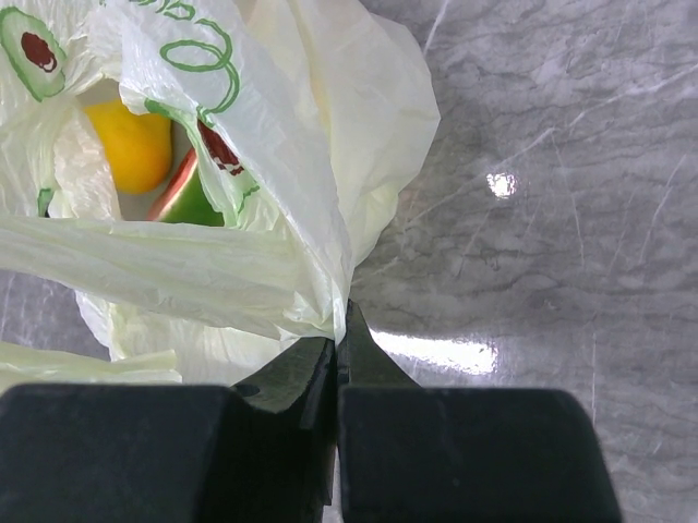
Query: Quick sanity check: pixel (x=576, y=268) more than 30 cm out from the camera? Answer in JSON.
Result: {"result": false}
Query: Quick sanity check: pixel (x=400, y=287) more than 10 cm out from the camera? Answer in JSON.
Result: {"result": true}
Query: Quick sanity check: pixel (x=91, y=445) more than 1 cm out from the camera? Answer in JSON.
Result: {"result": true}
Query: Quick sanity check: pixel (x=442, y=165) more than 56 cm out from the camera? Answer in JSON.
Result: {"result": false}
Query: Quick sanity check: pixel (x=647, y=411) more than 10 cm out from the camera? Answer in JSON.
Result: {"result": true}
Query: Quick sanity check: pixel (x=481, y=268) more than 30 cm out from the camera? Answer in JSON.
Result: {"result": false}
